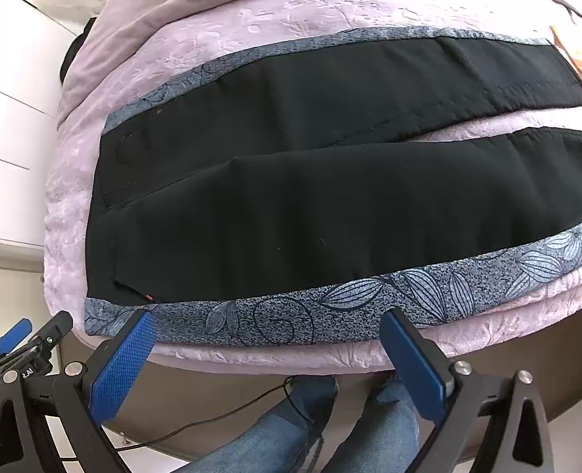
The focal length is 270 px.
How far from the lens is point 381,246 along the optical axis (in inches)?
8.27

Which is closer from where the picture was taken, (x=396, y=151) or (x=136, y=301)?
(x=396, y=151)

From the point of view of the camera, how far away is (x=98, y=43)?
0.393 metres

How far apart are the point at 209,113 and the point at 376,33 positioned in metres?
0.253

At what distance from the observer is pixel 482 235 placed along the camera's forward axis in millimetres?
184

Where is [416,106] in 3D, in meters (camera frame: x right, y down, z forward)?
(0.135, -0.135, 0.234)

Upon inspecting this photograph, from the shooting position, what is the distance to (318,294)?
21.3 centimetres

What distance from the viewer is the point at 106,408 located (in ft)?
0.198

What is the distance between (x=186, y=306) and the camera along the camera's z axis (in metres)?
0.245

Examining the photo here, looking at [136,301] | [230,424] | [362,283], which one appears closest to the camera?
[362,283]

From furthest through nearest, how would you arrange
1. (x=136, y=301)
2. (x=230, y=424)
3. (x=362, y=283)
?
(x=230, y=424) → (x=136, y=301) → (x=362, y=283)

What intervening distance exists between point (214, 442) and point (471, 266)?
123.3 centimetres

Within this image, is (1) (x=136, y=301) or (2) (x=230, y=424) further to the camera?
(2) (x=230, y=424)

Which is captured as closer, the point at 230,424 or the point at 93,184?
the point at 93,184

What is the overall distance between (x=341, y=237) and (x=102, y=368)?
18.9 centimetres

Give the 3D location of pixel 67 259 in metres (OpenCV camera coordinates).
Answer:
(-0.403, 0.042, 0.357)

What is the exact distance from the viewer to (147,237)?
279mm

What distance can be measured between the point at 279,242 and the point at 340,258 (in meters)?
0.054

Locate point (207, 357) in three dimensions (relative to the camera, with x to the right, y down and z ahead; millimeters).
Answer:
(-86, 129, 251)

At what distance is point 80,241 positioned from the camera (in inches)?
13.81

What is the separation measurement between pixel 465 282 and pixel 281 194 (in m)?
0.170

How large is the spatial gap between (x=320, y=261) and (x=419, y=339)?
0.136 meters

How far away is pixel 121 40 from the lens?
371 millimetres
